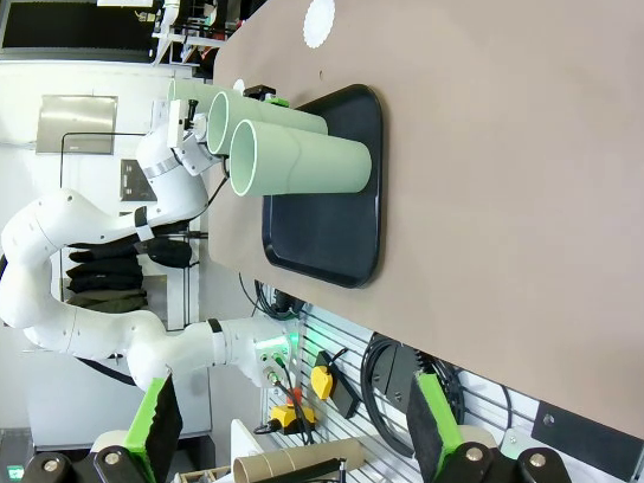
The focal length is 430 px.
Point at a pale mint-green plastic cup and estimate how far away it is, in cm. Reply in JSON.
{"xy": [276, 160], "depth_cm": 44.8}
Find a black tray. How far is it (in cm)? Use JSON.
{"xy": [319, 236], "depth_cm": 63.8}
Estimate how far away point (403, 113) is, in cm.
45.6
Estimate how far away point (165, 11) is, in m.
2.677
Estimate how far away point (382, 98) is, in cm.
48.7
